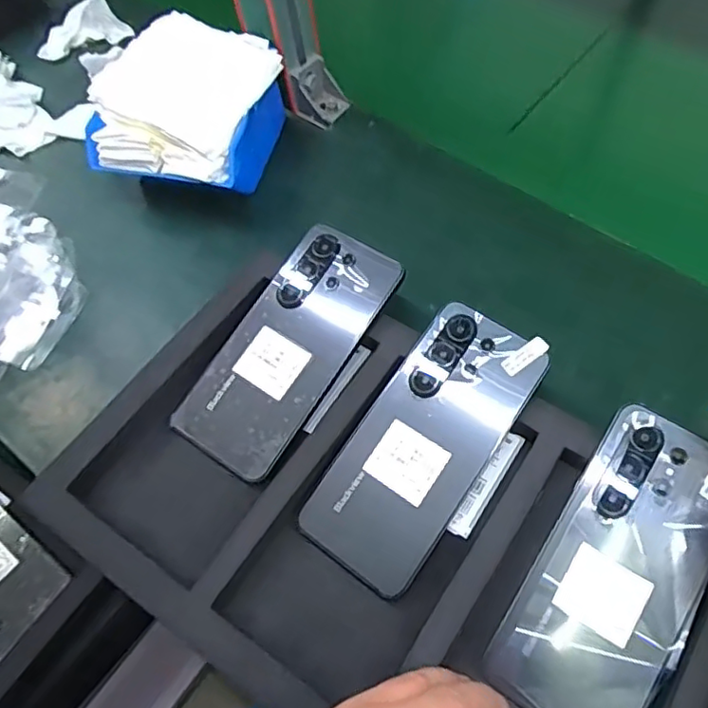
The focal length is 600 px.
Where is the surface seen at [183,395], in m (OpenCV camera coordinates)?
(-0.108, 0.027, 0.399)

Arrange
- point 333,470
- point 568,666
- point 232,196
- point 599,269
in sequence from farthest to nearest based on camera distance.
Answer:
point 232,196 → point 599,269 → point 333,470 → point 568,666

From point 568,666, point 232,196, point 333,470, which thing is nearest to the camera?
point 568,666

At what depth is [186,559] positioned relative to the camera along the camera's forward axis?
345 millimetres

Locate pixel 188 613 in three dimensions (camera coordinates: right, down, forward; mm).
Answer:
(-86, 138, 331)

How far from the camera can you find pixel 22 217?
0.527 metres

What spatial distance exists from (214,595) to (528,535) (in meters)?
0.173

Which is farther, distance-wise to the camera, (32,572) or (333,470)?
(32,572)

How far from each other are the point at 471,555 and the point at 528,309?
192 mm

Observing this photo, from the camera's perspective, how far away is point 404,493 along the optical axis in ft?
1.124

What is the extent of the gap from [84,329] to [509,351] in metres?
0.316

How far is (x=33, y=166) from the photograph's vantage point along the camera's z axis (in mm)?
575

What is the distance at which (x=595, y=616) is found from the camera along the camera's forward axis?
0.304m

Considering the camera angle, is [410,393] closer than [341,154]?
Yes

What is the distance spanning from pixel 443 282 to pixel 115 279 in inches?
10.08

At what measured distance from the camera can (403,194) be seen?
49.7 cm

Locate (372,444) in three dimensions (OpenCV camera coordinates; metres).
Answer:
(0.012, 0.054, 0.360)

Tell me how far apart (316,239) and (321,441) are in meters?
0.141

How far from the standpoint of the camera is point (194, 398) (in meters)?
0.397

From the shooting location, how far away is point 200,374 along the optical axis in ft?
1.318

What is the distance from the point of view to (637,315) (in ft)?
1.361

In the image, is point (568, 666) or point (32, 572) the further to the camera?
point (32, 572)

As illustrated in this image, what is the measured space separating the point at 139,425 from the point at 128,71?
28.6 cm
